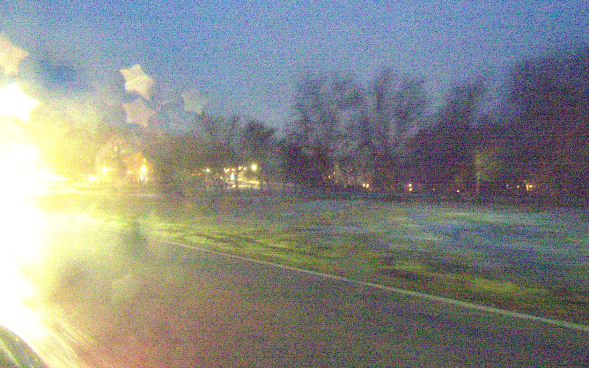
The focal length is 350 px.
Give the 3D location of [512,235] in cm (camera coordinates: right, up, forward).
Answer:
(476, -110, 759)

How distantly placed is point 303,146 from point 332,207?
46.4 ft

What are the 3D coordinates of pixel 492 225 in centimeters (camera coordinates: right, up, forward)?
(521, -107, 917)

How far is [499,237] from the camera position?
7.34 m

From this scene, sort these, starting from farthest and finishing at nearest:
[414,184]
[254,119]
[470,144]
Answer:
1. [414,184]
2. [254,119]
3. [470,144]

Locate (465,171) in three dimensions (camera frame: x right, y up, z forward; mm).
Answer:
(12522, 922, 25343)

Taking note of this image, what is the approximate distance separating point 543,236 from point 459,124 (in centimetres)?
1875

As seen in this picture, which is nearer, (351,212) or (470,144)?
(351,212)

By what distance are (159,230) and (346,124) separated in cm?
1742

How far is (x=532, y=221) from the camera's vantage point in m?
10.4

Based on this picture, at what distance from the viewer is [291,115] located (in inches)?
1114

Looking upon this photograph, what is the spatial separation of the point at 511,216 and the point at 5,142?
9878 centimetres

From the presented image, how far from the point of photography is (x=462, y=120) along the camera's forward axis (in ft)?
81.8

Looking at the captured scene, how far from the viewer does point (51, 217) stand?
16.2 metres

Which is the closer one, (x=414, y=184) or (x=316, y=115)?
(x=316, y=115)

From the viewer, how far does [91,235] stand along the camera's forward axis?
1034cm

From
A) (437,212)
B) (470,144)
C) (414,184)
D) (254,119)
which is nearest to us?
(437,212)

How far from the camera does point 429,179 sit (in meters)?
72.2

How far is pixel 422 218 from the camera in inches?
423

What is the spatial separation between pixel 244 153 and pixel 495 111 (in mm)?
22414

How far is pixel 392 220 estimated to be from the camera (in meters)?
10.2

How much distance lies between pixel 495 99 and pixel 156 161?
42.9 metres

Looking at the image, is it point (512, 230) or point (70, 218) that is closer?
point (512, 230)
